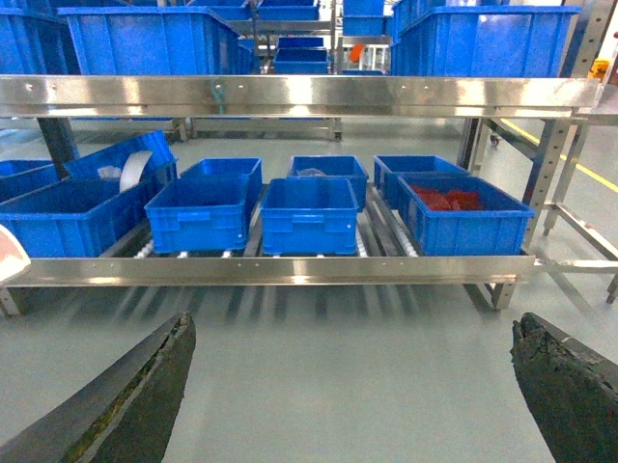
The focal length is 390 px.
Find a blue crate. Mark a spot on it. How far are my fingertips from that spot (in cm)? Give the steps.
Where the fingertips would meet: at (348, 326), depth: about 10.1 cm
Blue crate: at (314, 198), depth: about 164.2 cm
Ahead = object depth - fingertip depth = 164.2 - 10.1 = 154.1 cm
Right of the fingertips: about -0.7 cm
Down from the fingertips: about -19.8 cm
Distance = sqrt(ahead^2 + right^2 + down^2) = sqrt(154.1^2 + (-0.7)^2 + (-19.8)^2) = 155.4 cm
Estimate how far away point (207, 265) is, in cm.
124.4
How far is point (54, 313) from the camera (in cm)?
156.2
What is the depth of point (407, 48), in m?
1.23
